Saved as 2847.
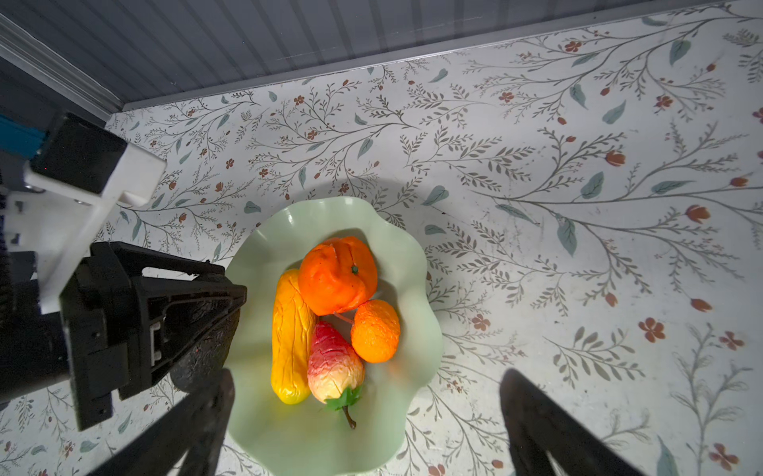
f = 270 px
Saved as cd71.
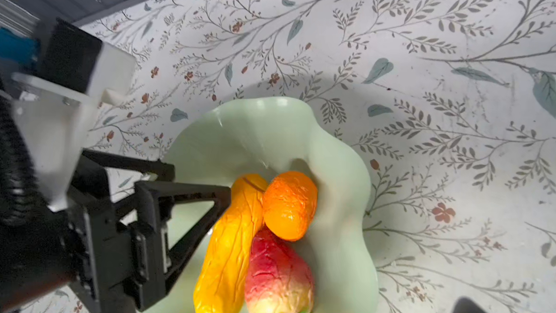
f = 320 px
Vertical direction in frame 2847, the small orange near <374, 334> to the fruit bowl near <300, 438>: down.
